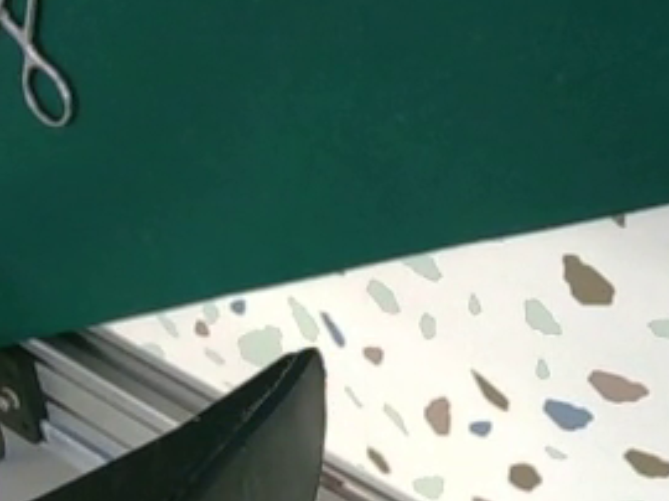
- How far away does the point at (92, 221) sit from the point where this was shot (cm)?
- Roughly 45.5 cm
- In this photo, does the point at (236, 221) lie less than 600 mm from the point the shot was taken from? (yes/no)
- Yes
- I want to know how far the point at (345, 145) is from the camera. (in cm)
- Roughly 32.7 cm
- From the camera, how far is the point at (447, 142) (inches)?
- Roughly 11.7 in
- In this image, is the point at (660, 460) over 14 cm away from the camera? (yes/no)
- Yes
